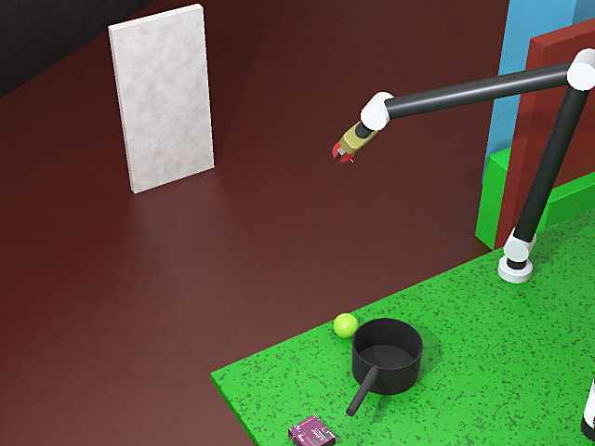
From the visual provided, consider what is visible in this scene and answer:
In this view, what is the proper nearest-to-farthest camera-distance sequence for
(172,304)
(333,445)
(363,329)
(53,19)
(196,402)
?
(333,445) < (363,329) < (196,402) < (172,304) < (53,19)

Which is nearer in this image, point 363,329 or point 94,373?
point 363,329

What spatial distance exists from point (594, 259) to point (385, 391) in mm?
797

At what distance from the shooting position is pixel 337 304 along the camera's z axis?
11.812ft

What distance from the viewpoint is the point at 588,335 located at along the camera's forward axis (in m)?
2.372

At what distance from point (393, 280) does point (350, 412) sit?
170.8 cm

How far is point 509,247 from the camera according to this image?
2468 millimetres

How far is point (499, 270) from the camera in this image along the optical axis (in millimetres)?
2539

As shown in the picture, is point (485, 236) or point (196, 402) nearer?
point (196, 402)

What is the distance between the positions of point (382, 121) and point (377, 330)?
1.709ft

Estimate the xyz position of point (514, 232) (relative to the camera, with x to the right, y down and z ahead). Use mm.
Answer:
(579, 26, 2461)

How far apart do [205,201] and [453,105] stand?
80.55 inches

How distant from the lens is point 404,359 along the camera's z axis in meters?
2.304

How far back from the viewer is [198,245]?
12.711ft

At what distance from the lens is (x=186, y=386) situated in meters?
3.278

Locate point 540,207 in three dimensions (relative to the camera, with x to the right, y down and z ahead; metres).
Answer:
(0.624, -0.039, 2.369)

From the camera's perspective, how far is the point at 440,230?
3.949 metres

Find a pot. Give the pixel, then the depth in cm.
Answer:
(384, 352), 232.2 cm
